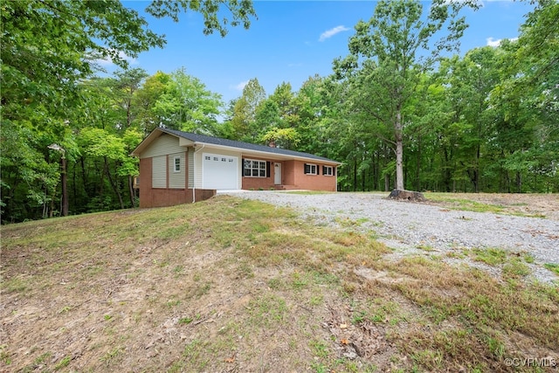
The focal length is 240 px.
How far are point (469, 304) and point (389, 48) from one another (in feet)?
44.8

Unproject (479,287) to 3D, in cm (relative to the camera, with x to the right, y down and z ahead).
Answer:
(203, 103, 248)

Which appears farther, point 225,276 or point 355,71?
point 355,71

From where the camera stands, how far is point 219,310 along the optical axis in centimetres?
266

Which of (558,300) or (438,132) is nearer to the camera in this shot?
(558,300)

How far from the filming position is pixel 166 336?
2.39m

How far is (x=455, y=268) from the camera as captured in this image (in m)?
2.94

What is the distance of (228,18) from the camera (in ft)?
17.1

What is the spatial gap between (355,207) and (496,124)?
17.3 m

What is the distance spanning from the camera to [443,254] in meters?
3.43

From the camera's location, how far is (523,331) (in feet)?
6.33

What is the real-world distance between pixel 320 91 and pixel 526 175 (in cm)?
1870

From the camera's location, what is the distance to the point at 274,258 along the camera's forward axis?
3.65 m

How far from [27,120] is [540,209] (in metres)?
13.5

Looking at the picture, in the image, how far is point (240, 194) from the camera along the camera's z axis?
35.0 ft

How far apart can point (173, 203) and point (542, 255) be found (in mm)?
13148

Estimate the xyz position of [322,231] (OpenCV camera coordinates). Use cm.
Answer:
(84, 88, 471)

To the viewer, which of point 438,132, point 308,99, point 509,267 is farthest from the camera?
point 308,99

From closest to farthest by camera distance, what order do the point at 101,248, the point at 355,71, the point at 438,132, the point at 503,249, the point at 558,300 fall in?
the point at 558,300, the point at 503,249, the point at 101,248, the point at 355,71, the point at 438,132

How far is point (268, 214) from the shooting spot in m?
6.35

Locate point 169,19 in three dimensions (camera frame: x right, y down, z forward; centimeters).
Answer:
(-231, -352, 513)

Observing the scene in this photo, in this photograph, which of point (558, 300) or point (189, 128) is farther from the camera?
point (189, 128)

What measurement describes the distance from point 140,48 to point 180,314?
5381 mm
